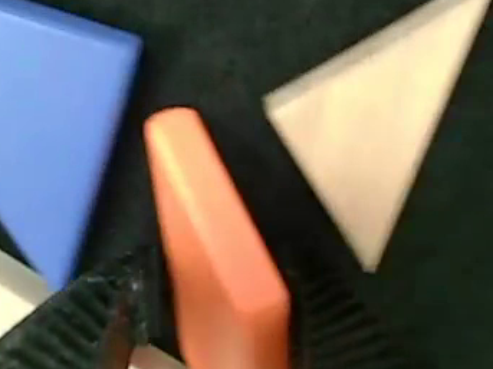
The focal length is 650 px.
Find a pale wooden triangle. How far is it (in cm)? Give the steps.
Position in the image: (357, 122)
Edges: (306, 74), (434, 129)
Apparent span = sqrt((434 - 306)**2 + (129 - 74)**2) = 139 px
Physical span ~ 2.1 cm
Depth = focal length * physical span / apparent span = 650 * 2.1 / 139 = 9.8 cm
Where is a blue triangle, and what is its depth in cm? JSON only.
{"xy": [22, 81], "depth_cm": 10.0}
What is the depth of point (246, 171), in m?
0.113
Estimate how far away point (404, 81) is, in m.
0.094
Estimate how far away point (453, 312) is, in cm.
12.3
